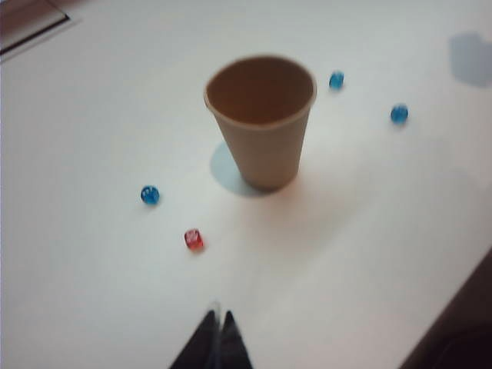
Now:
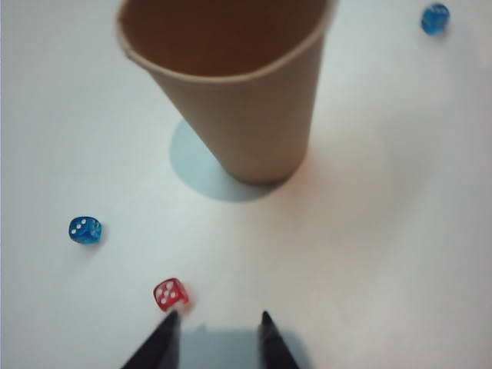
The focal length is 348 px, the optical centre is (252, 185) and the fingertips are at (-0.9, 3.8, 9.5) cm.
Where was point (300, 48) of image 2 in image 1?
[294, 116]
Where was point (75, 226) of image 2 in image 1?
[145, 190]
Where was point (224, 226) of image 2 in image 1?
[235, 209]
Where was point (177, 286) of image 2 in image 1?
[199, 234]
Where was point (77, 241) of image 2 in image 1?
[143, 200]
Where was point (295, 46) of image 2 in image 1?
[292, 114]
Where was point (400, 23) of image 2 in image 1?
[376, 112]
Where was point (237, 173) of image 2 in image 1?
[250, 180]
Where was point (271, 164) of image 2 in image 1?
[270, 176]
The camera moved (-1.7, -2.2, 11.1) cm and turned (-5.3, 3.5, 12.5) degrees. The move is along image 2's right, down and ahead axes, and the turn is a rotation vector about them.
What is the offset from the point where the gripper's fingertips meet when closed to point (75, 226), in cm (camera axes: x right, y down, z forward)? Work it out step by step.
Same point in image 1: (145, 190)
Lens distortion: small
Without the rotation = (145, 190) rotated by (5.3, -3.5, -12.5) degrees = (122, 184)
Disparity in x = 122 − 75 = 47 px
Pixels from centre = 122 − 252 = -130 px
Depth = (focal length × move right − pixels from centre × move ahead) ÷ disparity = (348 × (-1.7) − (-130) × 11.1) ÷ 47 = (-591.6 − (-1443)) ÷ 47 = 851.4 ÷ 47 = 18.1 cm
Right of the camera = (x − centre x) × depth ÷ focal length = (75 − 252) × 18.1 ÷ 348 = -9.2 cm
Down from the camera = (y − centre y) × depth ÷ focal length = (226 − 185) × 18.1 ÷ 348 = 2.1 cm
Offset = (right, down, depth) − fingertips = (-9.2, 2.1, 18.1) − (-0.9, 3.8, 9.5) = (-8.3, -1.7, 8.6) cm
Between the fingers? no
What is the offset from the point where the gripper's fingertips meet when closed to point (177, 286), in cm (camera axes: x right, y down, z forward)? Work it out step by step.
Same point in image 1: (199, 234)
Lens distortion: small
Without the rotation = (199, 234) rotated by (5.3, -3.5, -12.5) degrees = (186, 215)
Disparity in y = 215 − 286 = -71 px
Pixels from centre = 215 − 185 = 30 px
Depth = (focal length × move down − pixels from centre × move ahead) ÷ disparity = (348 × (-2.2) − 30 × 11.1) ÷ (-71) = (-765.6 − 333) ÷ (-71) = -1098.6 ÷ (-71) = 15.5 cm
Right of the camera = (x − centre x) × depth ÷ focal length = (177 − 252) × 15.5 ÷ 348 = -3.3 cm
Down from the camera = (y − centre y) × depth ÷ focal length = (286 − 185) × 15.5 ÷ 348 = 4.5 cm
Offset = (right, down, depth) − fingertips = (-3.3, 4.5, 15.5) − (-0.9, 3.8, 9.5) = (-2.4, 0.7, 6.0) cm
Between the fingers? no
